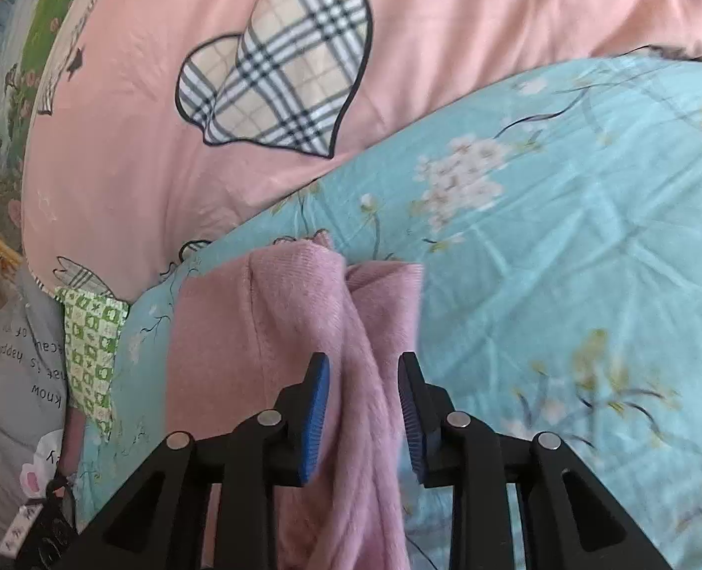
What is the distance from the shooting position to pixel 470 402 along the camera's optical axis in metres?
0.146

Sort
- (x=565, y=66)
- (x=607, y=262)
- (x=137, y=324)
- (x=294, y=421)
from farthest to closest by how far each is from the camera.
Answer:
1. (x=137, y=324)
2. (x=565, y=66)
3. (x=607, y=262)
4. (x=294, y=421)

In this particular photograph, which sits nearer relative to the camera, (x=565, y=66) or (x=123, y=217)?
(x=565, y=66)

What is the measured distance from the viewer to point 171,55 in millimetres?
177

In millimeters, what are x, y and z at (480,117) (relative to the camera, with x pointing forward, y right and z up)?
(192, 97, 127)

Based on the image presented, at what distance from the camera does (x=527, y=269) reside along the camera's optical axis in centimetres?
14.5

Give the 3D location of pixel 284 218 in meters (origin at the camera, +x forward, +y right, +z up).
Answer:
(0.291, -0.066, 0.065)

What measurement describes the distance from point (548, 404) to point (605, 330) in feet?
0.152

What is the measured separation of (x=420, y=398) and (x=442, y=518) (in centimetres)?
11.3

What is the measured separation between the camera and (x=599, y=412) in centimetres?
10.0

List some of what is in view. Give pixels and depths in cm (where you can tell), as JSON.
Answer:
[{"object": "plaid heart", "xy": [281, 69], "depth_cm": 20.8}, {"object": "green patterned cloth", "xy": [91, 352]}]

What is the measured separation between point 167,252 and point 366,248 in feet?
1.110

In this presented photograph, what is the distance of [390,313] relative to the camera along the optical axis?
173 millimetres

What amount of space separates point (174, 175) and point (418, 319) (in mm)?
297

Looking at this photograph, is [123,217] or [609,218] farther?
[123,217]

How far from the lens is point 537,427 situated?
11.9cm

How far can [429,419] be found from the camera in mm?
78

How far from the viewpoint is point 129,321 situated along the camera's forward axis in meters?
0.506
